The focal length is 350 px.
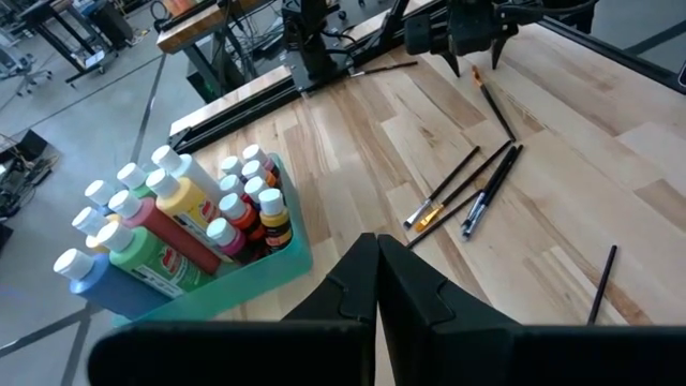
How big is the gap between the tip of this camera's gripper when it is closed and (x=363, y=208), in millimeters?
363

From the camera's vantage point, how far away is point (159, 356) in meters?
0.035

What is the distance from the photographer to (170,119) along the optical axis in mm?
2923

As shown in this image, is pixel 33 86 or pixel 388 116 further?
pixel 33 86

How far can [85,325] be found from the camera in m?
1.755

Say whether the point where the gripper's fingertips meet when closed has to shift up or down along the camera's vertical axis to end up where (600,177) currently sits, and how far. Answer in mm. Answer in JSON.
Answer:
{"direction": "up", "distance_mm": 39}

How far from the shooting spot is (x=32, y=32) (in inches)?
177.18

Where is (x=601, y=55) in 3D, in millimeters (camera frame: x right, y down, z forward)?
(367, -201, 490)

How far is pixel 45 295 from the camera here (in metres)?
2.041

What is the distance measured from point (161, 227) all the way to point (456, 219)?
353 mm

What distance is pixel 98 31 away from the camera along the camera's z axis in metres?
4.711

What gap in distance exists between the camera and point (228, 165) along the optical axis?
0.474 metres

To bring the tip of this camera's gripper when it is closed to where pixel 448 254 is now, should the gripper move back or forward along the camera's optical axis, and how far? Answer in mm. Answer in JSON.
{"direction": "forward", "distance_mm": 275}

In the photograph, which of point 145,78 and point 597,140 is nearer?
point 597,140

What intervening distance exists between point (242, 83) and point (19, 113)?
4.788 m

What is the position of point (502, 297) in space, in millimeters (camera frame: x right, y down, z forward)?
(152, 99, 335)

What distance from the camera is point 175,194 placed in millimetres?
409

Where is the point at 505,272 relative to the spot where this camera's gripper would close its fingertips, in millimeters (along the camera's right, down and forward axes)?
(151, 59, 239)

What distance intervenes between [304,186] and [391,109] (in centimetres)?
19.5

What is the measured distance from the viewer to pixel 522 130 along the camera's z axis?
1.490 feet

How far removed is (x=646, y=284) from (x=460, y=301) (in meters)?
0.339

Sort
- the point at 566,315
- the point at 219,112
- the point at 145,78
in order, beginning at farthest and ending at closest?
the point at 145,78, the point at 219,112, the point at 566,315

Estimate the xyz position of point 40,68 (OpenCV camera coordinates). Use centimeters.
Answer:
(-455.0, -190.6, 512.2)

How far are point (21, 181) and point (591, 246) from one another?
4197 millimetres

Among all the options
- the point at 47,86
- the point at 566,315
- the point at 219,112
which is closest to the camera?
the point at 566,315

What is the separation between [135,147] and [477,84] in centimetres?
301.9

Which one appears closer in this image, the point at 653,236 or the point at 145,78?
the point at 653,236
